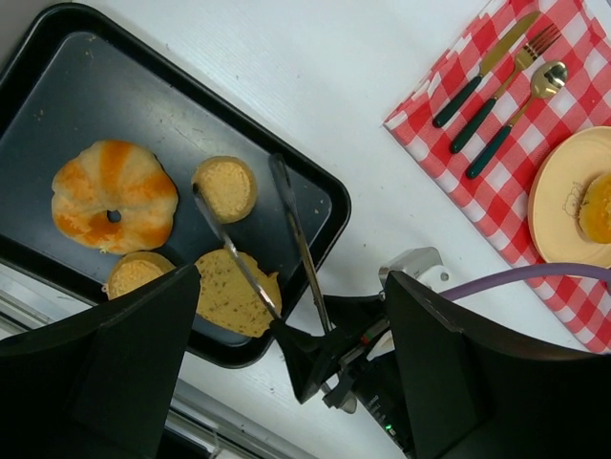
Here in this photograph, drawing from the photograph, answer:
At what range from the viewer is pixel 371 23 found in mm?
407

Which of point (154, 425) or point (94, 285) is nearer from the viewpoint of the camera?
point (154, 425)

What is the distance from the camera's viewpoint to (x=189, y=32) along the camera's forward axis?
1.199ft

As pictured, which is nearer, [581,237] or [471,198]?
[471,198]

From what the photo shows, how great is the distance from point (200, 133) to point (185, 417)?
321 mm

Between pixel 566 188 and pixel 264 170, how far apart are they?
0.41m

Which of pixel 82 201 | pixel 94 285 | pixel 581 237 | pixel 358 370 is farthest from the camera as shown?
pixel 581 237

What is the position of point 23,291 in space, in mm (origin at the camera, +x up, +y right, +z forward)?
(-58, -280, 367)

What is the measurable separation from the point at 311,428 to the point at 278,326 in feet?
0.67

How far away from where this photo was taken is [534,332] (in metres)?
0.53

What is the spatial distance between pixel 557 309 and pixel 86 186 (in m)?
0.60

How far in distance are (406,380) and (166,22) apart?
1.261ft

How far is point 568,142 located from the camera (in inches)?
18.78

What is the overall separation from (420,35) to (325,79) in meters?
0.12

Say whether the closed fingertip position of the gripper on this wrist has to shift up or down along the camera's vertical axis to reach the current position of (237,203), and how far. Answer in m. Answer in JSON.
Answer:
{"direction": "up", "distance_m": 0.046}

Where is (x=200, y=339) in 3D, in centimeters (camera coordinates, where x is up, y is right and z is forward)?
(-11.7, -11.5, 40.9)

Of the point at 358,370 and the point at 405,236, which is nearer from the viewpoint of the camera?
the point at 358,370

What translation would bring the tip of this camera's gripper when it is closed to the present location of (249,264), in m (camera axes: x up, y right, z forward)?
(-0.016, -0.052, 0.244)

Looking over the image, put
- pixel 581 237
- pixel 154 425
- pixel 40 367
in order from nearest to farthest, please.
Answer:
1. pixel 40 367
2. pixel 154 425
3. pixel 581 237

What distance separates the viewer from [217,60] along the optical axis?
0.38 m

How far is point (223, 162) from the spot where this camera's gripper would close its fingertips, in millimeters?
241

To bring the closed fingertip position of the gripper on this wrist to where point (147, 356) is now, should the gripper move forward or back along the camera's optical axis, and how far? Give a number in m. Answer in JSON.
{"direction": "back", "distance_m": 0.049}

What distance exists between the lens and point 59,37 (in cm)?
33.7

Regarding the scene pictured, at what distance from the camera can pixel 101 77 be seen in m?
0.35

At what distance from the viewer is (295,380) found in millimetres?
331

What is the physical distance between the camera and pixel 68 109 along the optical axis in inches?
13.79

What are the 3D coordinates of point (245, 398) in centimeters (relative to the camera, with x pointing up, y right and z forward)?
(-19.6, -7.1, 44.2)
